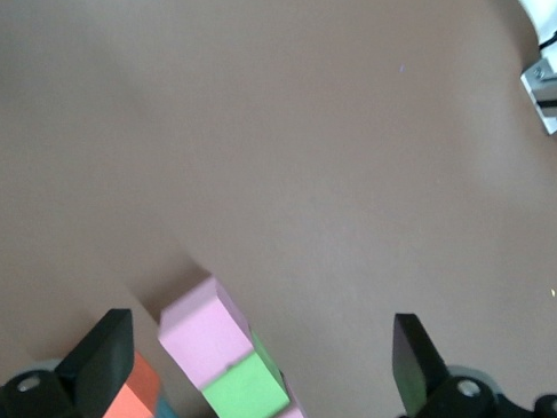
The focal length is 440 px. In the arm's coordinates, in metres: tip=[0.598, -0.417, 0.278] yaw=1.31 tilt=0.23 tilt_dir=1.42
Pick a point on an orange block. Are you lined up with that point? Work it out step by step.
Orange block: at (132, 410)
Going straight down, the gripper lands at: (216, 215)
Offset right in the picture ≈ -0.080 m
Offset up in the picture ≈ -0.156 m
Picture right, in the arm's axes = (cos(yaw), sin(yaw)) = (cos(1.31), sin(1.31)) = (0.258, 0.966)
Picture up, in the arm's axes = (-sin(yaw), cos(yaw)) = (-0.966, 0.258)
Move = offset right * picture right + offset up * picture up = -0.080 * (0.258, 0.966) + (-0.156) * (-0.966, 0.258) = (0.130, -0.118) m
Target = tip + move = (0.598, -0.417) + (0.130, -0.118) = (0.728, -0.535) m
Length of the move = sqrt(0.130^2 + (-0.118)^2) = 0.176 m
Lined up (within 0.02 m)? 0.176 >= 0.02, so no
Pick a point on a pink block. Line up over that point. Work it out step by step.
Pink block: at (205, 332)
Going straight down, the gripper lands at: (216, 215)
Offset right in the picture ≈ -0.016 m
Offset up in the picture ≈ -0.092 m
Picture right, in the arm's axes = (cos(yaw), sin(yaw)) = (cos(1.31), sin(1.31)) = (0.258, 0.966)
Picture up, in the arm's axes = (-sin(yaw), cos(yaw)) = (-0.966, 0.258)
Move = offset right * picture right + offset up * picture up = -0.016 * (0.258, 0.966) + (-0.092) * (-0.966, 0.258) = (0.085, -0.039) m
Target = tip + move = (0.598, -0.417) + (0.085, -0.039) = (0.683, -0.456) m
Length of the move = sqrt(0.085^2 + (-0.039)^2) = 0.094 m
Lined up before the move (within 0.02 m)? 0.094 >= 0.02, so no
